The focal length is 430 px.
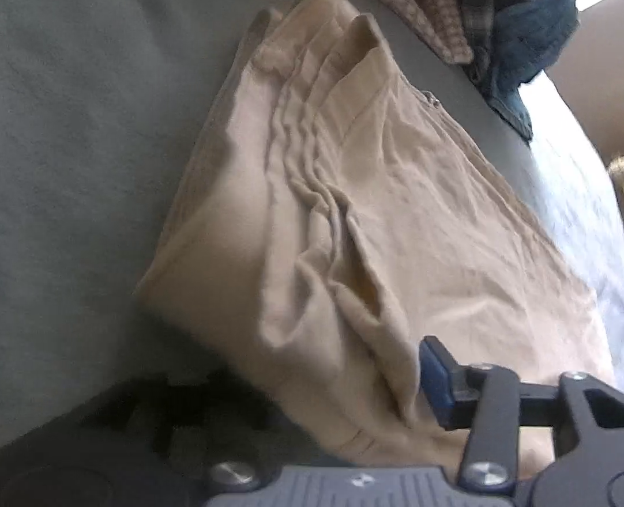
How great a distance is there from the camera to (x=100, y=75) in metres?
0.134

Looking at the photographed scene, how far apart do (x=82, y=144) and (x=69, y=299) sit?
50 mm

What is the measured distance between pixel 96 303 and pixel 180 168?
58 millimetres

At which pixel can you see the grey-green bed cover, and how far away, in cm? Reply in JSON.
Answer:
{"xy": [29, 96], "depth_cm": 11.2}

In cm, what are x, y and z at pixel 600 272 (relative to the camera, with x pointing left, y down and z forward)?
(-40.2, 2.9, 50.2)

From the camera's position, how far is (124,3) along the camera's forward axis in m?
0.150

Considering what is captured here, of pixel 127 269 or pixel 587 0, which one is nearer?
pixel 127 269

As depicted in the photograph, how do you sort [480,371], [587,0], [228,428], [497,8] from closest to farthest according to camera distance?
[228,428]
[480,371]
[497,8]
[587,0]

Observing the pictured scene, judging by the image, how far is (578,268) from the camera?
420mm

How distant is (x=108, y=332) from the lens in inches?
4.58

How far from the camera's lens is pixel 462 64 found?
1.375 ft

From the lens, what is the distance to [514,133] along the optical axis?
431 millimetres

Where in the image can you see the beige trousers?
(333, 222)

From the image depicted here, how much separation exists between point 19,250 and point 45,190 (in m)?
0.020

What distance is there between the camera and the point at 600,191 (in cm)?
81.1

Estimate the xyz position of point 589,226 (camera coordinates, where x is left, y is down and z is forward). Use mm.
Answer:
(-424, -40, 555)

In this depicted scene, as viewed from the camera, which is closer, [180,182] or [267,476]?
[267,476]

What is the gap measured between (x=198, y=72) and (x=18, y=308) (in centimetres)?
11.9

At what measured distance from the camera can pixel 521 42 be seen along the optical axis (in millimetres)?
389
